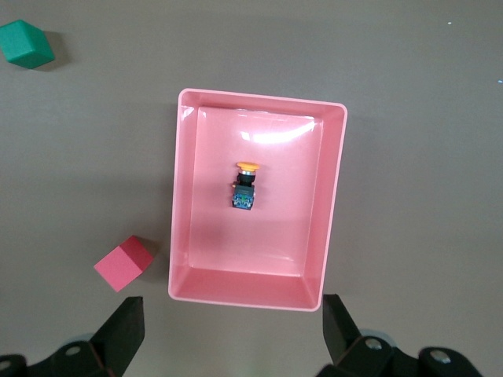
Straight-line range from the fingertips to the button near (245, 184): 0.36 m.
